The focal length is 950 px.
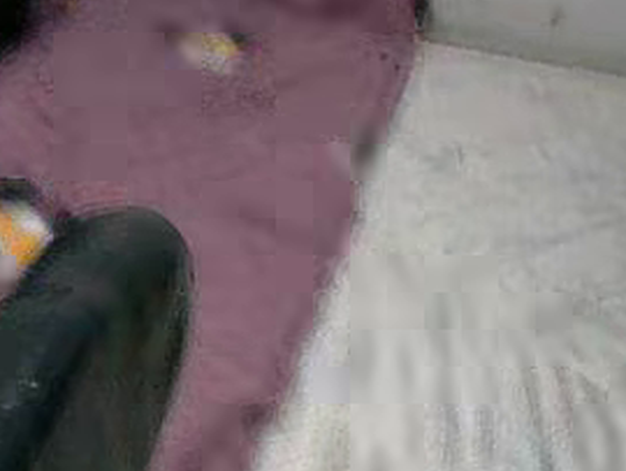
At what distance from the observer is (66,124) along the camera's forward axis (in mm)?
952

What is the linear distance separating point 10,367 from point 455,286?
2.489 feet

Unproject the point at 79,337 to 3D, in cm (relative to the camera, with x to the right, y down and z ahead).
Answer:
(-1.8, 0.8, 7.5)

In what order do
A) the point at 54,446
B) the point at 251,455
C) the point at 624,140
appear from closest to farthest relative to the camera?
1. the point at 54,446
2. the point at 251,455
3. the point at 624,140

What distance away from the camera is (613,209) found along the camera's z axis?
97.6 centimetres

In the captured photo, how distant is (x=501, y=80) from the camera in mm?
1267

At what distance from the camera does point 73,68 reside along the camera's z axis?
105.0cm

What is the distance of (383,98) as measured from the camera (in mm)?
1100

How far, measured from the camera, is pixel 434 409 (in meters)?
0.67

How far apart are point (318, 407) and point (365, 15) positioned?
2.404 ft

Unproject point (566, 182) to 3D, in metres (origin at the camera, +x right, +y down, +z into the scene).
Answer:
(0.281, -0.059, 1.019)

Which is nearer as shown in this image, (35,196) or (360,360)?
(360,360)

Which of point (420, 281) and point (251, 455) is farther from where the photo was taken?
point (420, 281)

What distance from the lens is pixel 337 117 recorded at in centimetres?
101.8

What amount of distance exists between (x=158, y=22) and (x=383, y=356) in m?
0.65

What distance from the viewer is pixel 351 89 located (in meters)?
1.09

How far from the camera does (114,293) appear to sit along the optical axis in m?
0.08

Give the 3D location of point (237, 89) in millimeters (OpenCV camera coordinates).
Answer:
(-82, -162, 1059)

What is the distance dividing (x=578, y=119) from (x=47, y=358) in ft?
3.86

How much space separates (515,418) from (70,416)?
63.8 cm

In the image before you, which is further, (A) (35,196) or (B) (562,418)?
(A) (35,196)

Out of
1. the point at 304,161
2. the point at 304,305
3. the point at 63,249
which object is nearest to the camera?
the point at 63,249
